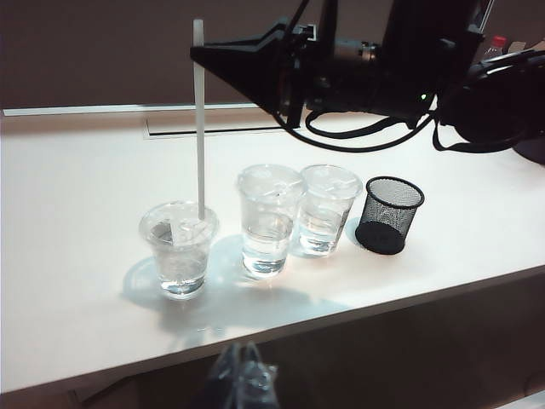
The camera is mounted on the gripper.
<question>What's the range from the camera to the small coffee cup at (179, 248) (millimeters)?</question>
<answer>The camera is 456 millimetres from the small coffee cup at (179, 248).</answer>
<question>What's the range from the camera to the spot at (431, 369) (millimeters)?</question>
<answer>The camera is 1329 millimetres from the spot at (431, 369).</answer>
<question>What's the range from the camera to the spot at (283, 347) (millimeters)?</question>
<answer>The camera is 1341 millimetres from the spot at (283, 347).</answer>
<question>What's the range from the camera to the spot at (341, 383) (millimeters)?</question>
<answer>The camera is 1257 millimetres from the spot at (341, 383).</answer>
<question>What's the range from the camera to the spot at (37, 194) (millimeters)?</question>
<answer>The camera is 672 millimetres from the spot at (37, 194).</answer>
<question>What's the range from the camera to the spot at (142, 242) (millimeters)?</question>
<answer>The camera is 602 millimetres from the spot at (142, 242).</answer>
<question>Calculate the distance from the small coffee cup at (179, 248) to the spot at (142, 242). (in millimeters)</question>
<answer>My estimate is 174 millimetres.</answer>
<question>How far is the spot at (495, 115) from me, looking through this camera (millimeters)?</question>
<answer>Its depth is about 315 millimetres.</answer>
